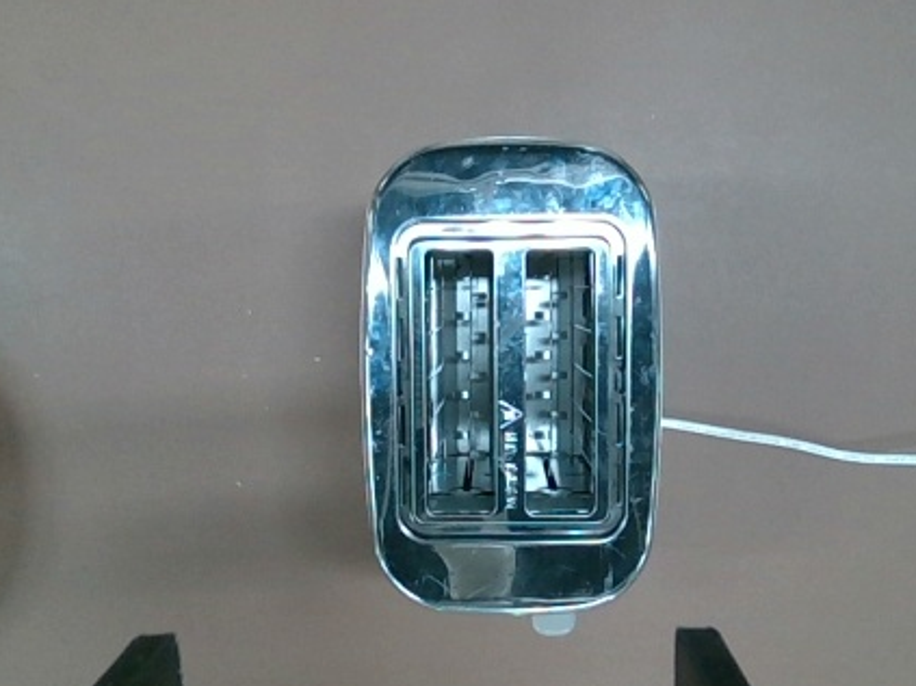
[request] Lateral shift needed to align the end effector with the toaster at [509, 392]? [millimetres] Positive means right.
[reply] 27
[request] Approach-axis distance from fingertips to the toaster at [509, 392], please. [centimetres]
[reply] 27.6
